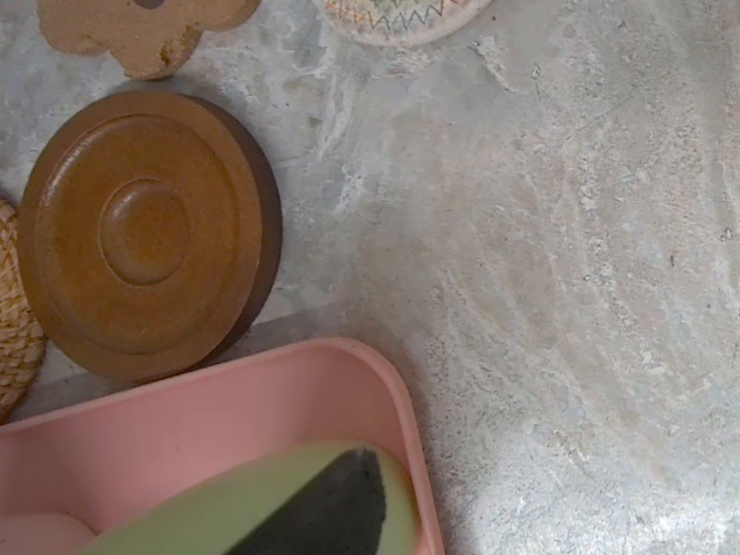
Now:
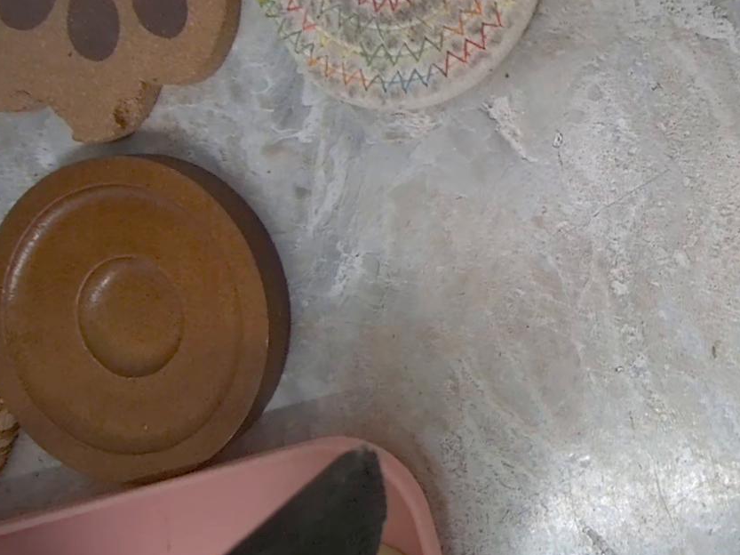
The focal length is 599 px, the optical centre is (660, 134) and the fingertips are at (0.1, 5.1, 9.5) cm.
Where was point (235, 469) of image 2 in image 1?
[229, 368]
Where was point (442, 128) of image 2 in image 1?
[437, 64]
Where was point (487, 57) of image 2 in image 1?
out of view
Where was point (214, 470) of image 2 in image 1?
[207, 369]
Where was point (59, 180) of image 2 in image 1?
[98, 109]
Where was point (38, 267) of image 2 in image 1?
[77, 186]
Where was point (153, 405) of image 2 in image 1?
[152, 311]
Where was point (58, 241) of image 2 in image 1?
[92, 160]
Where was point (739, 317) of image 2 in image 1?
[694, 228]
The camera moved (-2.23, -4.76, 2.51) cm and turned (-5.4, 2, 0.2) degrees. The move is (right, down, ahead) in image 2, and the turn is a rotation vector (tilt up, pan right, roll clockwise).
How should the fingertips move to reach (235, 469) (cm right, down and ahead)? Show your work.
Same point in image 1: (229, 368)
Lens distortion: small
With the camera's turn undone = (229, 368) rotated by (5.4, -2, -0.2) degrees = (212, 312)
Parallax in y = 312 - 469 = -157 px
Pixels from centre = 312 - 134 = 178 px
Depth = (focal length × move down - pixels from centre × move ahead) / parallax = (599 × (-4.76) - 178 × 2.51) / (-157) = (-2851.24 - 446.78) / (-157) = -3298.02 / (-157) = 21.0 cm
Right of the camera ≈ -14.9 cm
Down from the camera ≈ 10.9 cm
Offset = (right, down, depth) - fingertips = (-14.9, 10.9, 21.0) - (0.1, 5.1, 9.5) = (-15.0, 5.8, 11.5) cm
Between the fingers? no
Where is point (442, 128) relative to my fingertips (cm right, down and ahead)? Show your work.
Same point in image 1: (437, 64)
Lens distortion: small
With the camera's turn undone = (437, 64) rotated by (5.4, -2, -0.2) degrees = (409, 5)
Parallax in y = 5 - 128 = -123 px
Pixels from centre = 5 - 134 = -129 px
Depth = (focal length × move down - pixels from centre × move ahead) / parallax = (599 × (-4.76) - (-129) × 2.51) / (-123) = (-2851.24 - (-323.79)) / (-123) = -2527.45 / (-123) = 20.5 cm
Right of the camera = (x - centre x) × depth / focal length = (442 - 660) × 20.5 / 599 = -7.5 cm
Down from the camera = (y - centre y) × depth / focal length = (128 - 134) × 20.5 / 599 = -0.2 cm
Offset = (right, down, depth) - fingertips = (-7.5, -0.2, 20.5) - (0.1, 5.1, 9.5) = (-7.6, -5.3, 11.0) cm
Between the fingers? no
